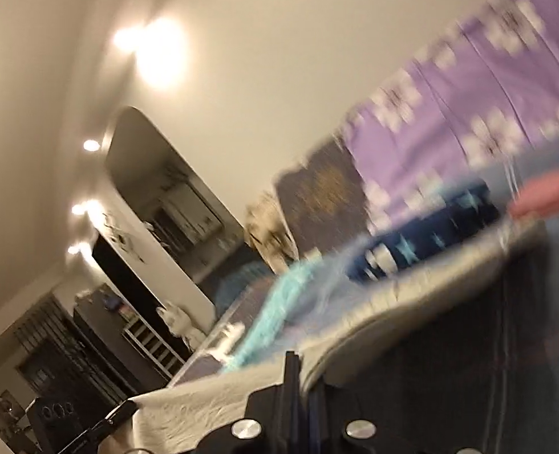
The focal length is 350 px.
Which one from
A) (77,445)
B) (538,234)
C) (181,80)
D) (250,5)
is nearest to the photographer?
(77,445)

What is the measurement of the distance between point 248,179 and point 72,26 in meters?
1.72

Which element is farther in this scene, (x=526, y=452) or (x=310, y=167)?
(x=310, y=167)

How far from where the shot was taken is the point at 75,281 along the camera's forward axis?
15.620ft

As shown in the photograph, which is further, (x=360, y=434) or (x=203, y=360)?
(x=203, y=360)

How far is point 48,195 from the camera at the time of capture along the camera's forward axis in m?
3.27

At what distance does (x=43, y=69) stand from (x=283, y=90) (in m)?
1.85

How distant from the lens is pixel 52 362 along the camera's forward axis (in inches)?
180.73

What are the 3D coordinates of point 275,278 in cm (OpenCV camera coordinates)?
(-1.5, 20.0, 135.1)

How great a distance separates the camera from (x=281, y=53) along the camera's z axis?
1.63 meters

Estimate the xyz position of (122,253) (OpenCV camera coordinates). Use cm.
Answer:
(-181.1, 26.0, 377.7)

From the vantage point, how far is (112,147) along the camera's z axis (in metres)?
3.30

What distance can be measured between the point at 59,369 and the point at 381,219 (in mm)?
5667

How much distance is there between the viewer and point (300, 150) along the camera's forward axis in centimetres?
180.0

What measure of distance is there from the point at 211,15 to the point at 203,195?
2.90 meters

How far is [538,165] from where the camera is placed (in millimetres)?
662

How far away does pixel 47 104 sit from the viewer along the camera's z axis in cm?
229.6

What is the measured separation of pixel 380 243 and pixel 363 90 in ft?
3.09

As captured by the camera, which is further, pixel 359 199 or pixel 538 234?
pixel 359 199

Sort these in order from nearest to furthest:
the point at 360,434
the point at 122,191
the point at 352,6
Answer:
the point at 360,434, the point at 352,6, the point at 122,191

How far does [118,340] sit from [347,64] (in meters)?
4.30

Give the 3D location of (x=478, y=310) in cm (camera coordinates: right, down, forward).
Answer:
(24.9, 9.9, 37.9)

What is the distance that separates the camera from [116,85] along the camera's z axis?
101.94 inches
